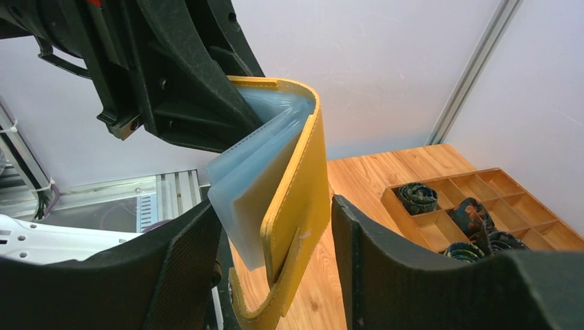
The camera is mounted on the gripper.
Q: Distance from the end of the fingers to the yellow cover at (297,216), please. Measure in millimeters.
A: 20 millimeters.
